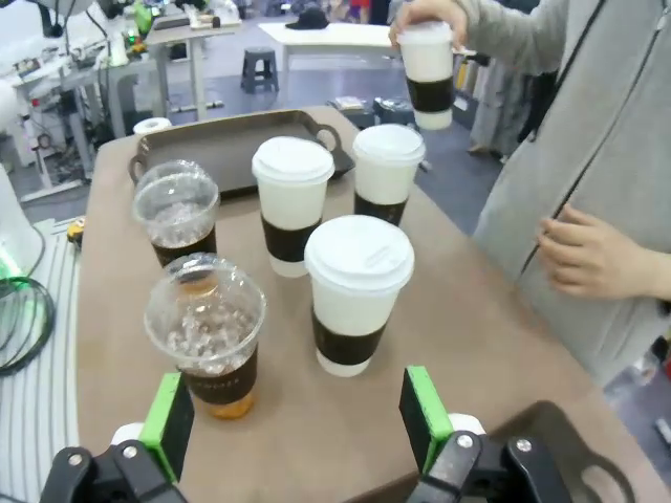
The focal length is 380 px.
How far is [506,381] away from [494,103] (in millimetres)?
2724

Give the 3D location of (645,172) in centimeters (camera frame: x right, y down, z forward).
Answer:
(35.5, -10.2, 32.2)

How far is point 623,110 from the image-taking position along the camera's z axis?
326 millimetres

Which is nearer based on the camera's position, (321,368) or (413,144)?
(321,368)

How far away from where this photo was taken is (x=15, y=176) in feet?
6.984

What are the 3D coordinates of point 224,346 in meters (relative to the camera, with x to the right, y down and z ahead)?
(-0.076, 0.058, 0.249)

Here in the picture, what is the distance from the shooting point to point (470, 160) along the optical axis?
2.780m

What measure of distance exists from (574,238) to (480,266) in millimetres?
199

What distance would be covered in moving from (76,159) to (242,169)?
2.338 meters

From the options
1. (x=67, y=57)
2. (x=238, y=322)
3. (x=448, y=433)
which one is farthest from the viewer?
(x=67, y=57)

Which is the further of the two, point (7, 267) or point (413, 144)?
point (7, 267)

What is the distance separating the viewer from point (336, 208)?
0.621m

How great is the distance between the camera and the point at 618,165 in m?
0.353

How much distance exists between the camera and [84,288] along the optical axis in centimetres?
44.6

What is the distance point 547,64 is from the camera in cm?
49.5

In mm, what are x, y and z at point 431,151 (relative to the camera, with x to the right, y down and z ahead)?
(743, -855, 2814)

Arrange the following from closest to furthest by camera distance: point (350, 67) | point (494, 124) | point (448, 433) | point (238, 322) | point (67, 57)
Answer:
1. point (448, 433)
2. point (238, 322)
3. point (67, 57)
4. point (494, 124)
5. point (350, 67)

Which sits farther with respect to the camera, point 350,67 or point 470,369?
point 350,67

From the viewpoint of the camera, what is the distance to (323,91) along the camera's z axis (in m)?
3.606

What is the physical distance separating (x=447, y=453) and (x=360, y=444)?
0.926ft

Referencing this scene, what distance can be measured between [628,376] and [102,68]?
10.956 feet

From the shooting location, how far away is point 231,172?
26.45 inches

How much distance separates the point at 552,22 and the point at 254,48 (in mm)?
3482
